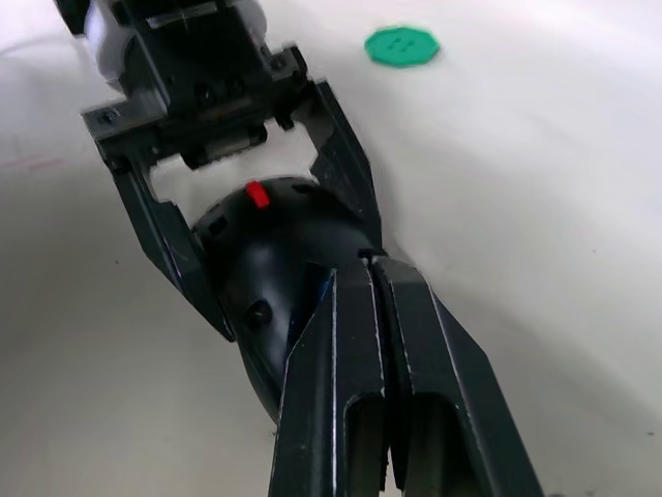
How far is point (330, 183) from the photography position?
165 millimetres

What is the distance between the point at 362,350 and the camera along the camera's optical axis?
6.3cm

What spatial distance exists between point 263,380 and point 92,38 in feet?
0.445

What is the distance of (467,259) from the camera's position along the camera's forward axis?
17.2 centimetres

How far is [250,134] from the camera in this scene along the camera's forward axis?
0.174m

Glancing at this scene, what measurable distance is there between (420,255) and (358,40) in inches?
7.68

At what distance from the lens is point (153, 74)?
5.09 inches

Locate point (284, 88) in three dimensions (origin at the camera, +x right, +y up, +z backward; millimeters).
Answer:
(-18, 60, -158)

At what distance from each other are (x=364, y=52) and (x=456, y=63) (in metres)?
0.064

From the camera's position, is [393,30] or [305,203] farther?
[393,30]

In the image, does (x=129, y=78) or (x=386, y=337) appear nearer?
(x=386, y=337)

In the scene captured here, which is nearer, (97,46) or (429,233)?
(97,46)

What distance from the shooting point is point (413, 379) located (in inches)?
2.32

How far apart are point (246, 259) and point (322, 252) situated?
1.01 inches

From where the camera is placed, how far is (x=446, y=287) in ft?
0.538

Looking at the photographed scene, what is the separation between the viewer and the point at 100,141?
0.432ft

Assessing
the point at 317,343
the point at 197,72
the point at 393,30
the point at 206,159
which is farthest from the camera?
the point at 393,30

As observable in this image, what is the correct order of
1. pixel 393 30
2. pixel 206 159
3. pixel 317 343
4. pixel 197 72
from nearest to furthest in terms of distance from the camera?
pixel 317 343 < pixel 197 72 < pixel 206 159 < pixel 393 30

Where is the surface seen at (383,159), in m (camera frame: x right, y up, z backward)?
(0.027, 0.043, -0.211)

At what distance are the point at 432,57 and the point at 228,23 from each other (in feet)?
0.594

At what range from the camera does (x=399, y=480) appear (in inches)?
2.60

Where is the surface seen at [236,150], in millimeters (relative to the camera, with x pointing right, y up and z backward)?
(-41, 41, -177)

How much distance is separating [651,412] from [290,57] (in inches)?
6.99
